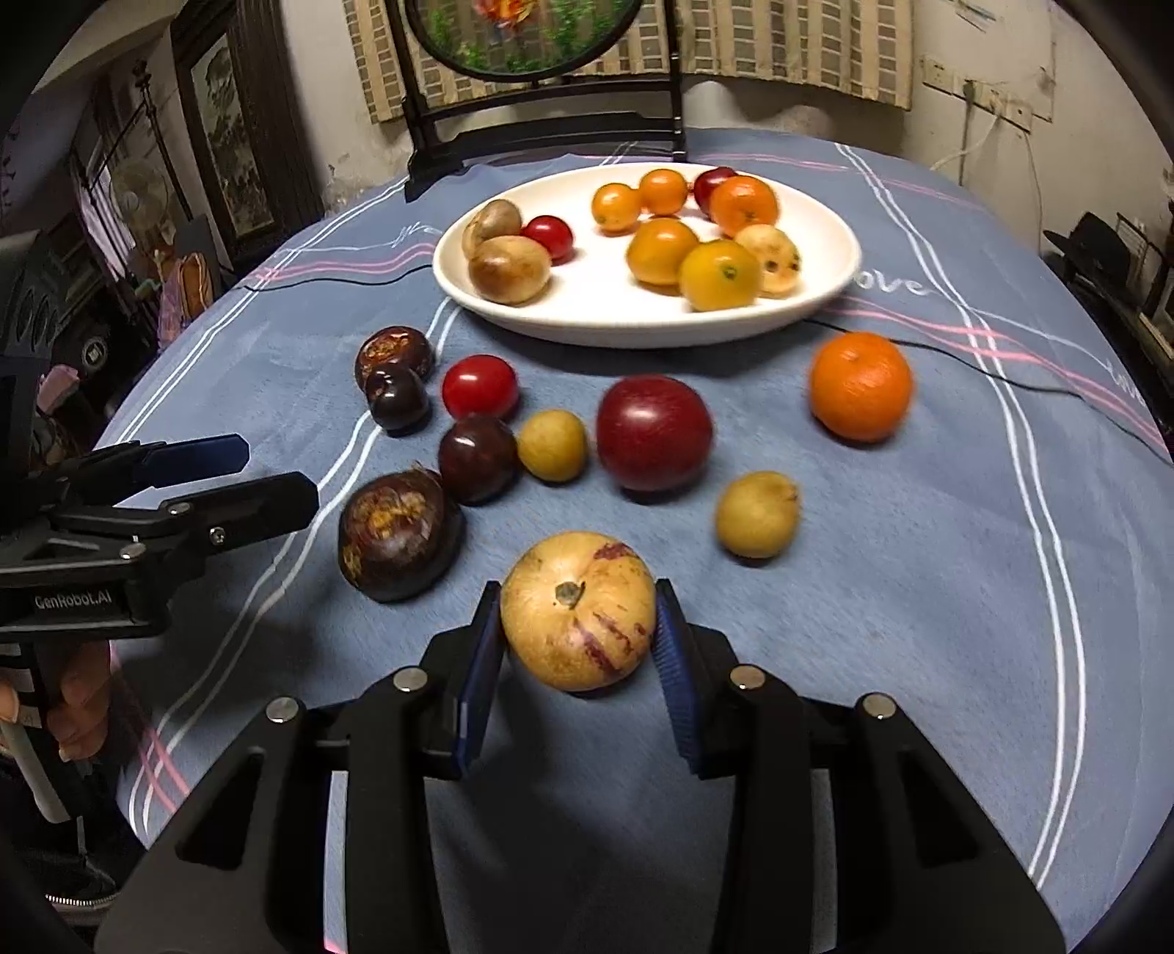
Shove the small red tomato at (x=480, y=386) toward the orange mandarin at (x=861, y=386): does it go left or right in this picture?
right

If a wiper moved rightward across the whole photo, which would it pass later, the orange mandarin at (x=861, y=386) or the deep red apple?
the orange mandarin

